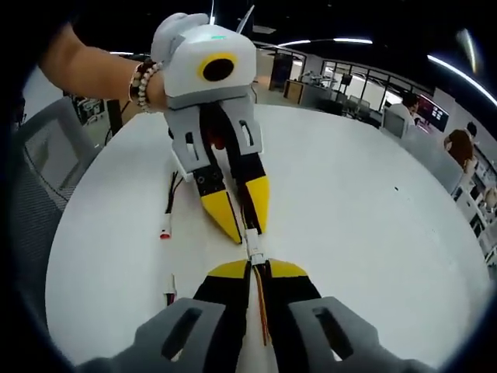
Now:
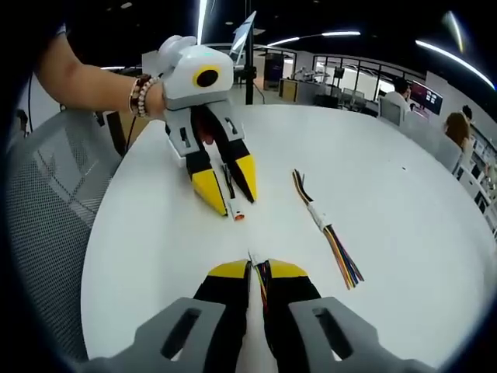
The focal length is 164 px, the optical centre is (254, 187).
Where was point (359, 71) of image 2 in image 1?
[368, 80]
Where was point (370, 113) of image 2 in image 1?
[373, 123]
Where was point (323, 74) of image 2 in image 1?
[330, 80]
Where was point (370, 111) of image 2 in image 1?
[374, 121]
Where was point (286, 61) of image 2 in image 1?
[295, 62]
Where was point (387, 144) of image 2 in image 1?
[383, 158]
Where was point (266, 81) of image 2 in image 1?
[273, 81]
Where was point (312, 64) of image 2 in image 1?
[321, 68]
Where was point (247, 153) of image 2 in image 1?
moved
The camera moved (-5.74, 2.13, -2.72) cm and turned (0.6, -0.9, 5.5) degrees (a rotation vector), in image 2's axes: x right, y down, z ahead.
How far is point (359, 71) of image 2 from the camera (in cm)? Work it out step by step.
Same point in image 1: (368, 80)
Lens distortion: too large to triangulate
Depth by eye ≈ 342.1 cm
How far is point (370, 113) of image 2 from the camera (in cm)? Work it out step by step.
Same point in image 1: (373, 123)
Lens distortion: too large to triangulate
Depth by eye ≈ 314.6 cm
